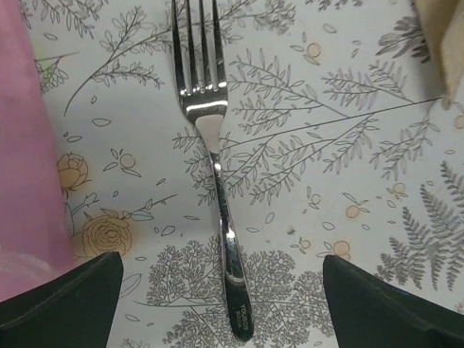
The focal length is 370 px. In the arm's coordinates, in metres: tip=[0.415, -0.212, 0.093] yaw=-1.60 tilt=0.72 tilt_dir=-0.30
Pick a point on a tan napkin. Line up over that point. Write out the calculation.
Tan napkin: pixel (452, 11)
Spot straight below the gripper: (196, 229)
Error right in the image ≈ 0.143 m
Error up in the image ≈ 0.121 m
Image right, in the arm's axes = (cos(yaw), sin(yaw)) = (cos(-1.60), sin(-1.60)) = (-0.029, -1.000)
Image up, in the arm's axes = (-sin(yaw), cos(yaw)) = (1.000, -0.029)
Move = error right × image right + error up × image up = 0.143 × (-0.029, -1.000) + 0.121 × (1.000, -0.029) = (0.117, -0.147) m
Target = tip + move = (0.415, -0.212) + (0.117, -0.147) = (0.532, -0.359) m
Length of the move = √(0.117² + (-0.147)²) = 0.188 m
Lined up already (within 0.02 m)? 0.188 ≥ 0.02, so no
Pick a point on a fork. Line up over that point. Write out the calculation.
Fork: pixel (204, 99)
Spot straight below the gripper: (196, 229)
Error right in the image ≈ 0.004 m
Error up in the image ≈ 0.070 m
Image right, in the arm's axes = (cos(yaw), sin(yaw)) = (cos(-1.60), sin(-1.60)) = (-0.029, -1.000)
Image up, in the arm's axes = (-sin(yaw), cos(yaw)) = (1.000, -0.029)
Move = error right × image right + error up × image up = 0.004 × (-0.029, -1.000) + 0.070 × (1.000, -0.029) = (0.070, -0.006) m
Target = tip + move = (0.415, -0.212) + (0.070, -0.006) = (0.485, -0.218) m
Length of the move = √(0.070² + (-0.006)²) = 0.070 m
Lined up already (within 0.02 m)? 0.070 ≥ 0.02, so no
